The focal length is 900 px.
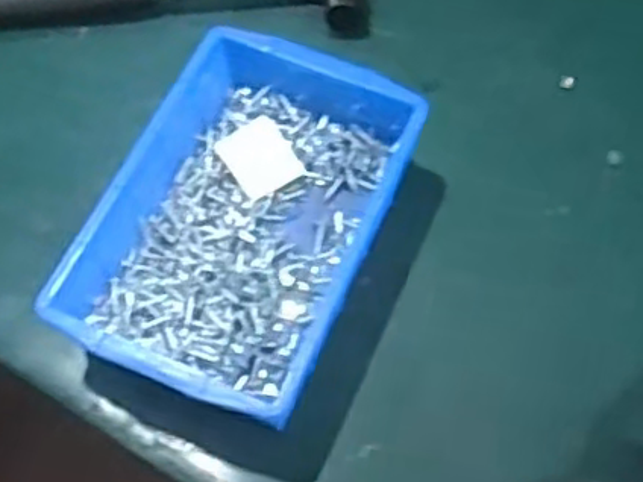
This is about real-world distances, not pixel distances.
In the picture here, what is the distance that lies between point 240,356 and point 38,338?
4.55 inches

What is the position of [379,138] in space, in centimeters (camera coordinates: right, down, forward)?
(3.4, -6.0, 52.6)

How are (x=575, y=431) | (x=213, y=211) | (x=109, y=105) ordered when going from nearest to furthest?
(x=575, y=431)
(x=213, y=211)
(x=109, y=105)

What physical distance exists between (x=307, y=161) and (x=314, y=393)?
0.451ft

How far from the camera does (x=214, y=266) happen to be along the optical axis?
0.50 meters

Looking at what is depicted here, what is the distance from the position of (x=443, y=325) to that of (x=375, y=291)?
42 mm

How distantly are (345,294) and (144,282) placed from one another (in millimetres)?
109

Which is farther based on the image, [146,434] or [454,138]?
[454,138]

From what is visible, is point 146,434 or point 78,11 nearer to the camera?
point 146,434

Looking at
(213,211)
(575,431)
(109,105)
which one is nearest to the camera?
(575,431)

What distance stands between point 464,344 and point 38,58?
326 millimetres

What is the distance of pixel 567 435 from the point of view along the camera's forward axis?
46.6 centimetres

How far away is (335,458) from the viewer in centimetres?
46.8

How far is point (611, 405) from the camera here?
0.47m

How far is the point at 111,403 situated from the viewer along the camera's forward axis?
482 mm

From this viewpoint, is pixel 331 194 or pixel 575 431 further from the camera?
pixel 331 194

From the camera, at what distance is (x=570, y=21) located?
1.903 ft

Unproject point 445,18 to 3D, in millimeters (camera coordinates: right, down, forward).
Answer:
(83, -149, 593)

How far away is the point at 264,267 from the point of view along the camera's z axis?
0.50 meters

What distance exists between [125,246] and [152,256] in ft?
0.05

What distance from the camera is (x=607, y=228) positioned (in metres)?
0.52

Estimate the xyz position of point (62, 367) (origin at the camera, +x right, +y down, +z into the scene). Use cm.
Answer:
(-13.8, 6.8, 49.4)

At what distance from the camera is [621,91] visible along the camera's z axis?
0.55m
